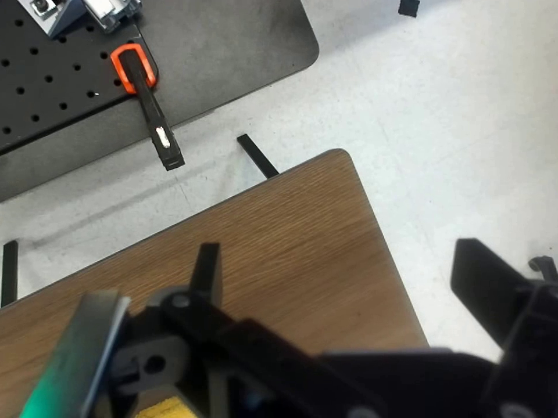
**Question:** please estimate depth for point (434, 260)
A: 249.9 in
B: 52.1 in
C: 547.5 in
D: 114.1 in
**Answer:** B

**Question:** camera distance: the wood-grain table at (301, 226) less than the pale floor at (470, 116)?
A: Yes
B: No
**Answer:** A

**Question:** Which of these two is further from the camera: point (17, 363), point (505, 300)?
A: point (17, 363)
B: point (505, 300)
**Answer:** A

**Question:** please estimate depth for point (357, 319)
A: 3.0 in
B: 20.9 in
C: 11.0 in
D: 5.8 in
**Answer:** B

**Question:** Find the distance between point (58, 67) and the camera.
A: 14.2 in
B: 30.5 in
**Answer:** A

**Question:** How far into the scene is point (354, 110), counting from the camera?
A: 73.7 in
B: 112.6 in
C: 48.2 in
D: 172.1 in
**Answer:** C

